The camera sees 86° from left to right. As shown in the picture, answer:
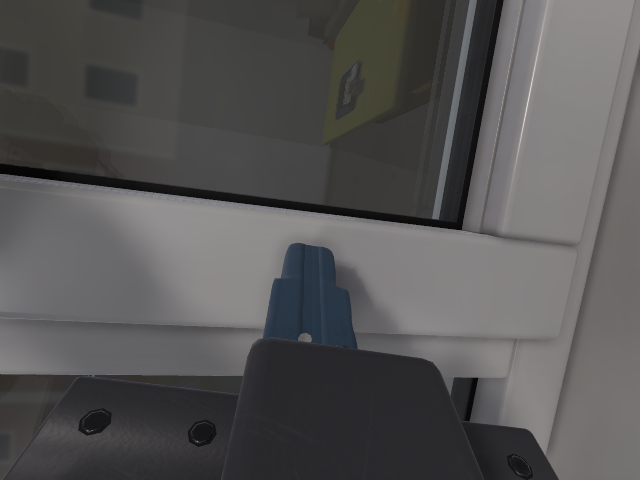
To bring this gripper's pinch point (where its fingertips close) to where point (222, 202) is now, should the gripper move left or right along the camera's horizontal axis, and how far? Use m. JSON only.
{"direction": "left", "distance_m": 0.045}

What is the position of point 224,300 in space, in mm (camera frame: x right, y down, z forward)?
(-47, 30, 170)

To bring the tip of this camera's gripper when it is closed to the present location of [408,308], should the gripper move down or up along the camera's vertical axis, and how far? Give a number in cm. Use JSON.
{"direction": "down", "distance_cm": 2.4}

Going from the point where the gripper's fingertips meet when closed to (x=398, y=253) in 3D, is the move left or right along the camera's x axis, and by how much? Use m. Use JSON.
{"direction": "right", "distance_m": 0.049}

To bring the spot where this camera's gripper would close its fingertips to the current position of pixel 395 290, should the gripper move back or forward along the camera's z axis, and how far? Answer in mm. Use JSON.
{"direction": "forward", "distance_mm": 33}

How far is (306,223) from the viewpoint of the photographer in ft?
0.570

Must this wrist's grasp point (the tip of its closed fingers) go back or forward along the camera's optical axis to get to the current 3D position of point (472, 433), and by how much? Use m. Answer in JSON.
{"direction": "back", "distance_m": 0.086}

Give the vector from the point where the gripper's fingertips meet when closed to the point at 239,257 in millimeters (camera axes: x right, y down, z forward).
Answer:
(-33, -6, 11)

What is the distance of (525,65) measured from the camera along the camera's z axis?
0.195 metres

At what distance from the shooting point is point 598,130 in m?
0.204

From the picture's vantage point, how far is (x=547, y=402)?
0.256 meters

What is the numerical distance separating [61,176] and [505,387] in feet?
1.012

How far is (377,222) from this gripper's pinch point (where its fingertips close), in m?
0.056

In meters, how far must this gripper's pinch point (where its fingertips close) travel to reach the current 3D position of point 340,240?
0.031

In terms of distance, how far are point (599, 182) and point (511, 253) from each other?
98 millimetres

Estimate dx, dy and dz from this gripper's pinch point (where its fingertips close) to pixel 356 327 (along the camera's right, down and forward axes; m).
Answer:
(0.026, 0.034, 0.031)

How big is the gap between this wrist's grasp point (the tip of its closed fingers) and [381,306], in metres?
0.056

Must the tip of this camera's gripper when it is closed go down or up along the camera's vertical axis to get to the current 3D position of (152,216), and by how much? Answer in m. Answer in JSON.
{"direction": "up", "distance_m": 0.025}

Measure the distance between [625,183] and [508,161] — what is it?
0.329 feet

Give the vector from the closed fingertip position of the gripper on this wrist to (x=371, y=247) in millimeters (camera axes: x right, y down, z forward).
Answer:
(34, -10, 26)
